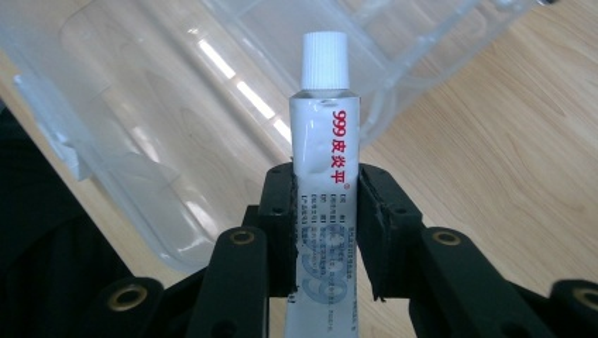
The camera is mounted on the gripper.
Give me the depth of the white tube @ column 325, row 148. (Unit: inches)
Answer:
3.6 inches
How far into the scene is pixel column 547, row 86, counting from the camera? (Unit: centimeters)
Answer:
31.1 centimeters
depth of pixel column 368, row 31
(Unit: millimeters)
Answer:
322 millimeters
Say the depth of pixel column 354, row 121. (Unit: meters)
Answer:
0.091 meters
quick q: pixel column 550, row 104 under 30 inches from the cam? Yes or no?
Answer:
yes
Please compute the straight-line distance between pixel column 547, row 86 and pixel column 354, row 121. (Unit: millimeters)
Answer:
332 millimeters
